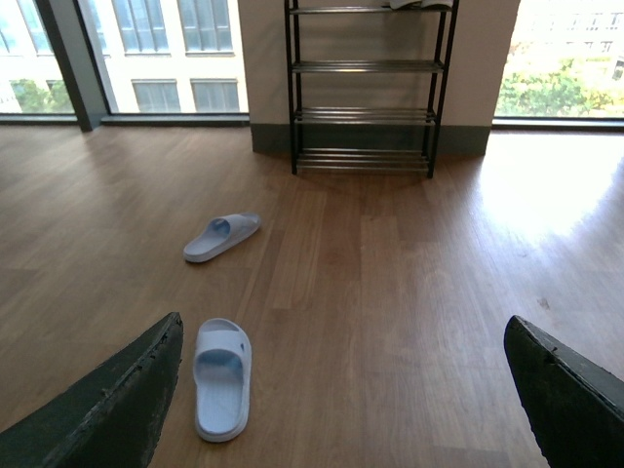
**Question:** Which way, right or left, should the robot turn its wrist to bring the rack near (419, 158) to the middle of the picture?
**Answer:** right

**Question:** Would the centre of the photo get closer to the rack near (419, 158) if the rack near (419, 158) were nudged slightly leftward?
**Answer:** yes

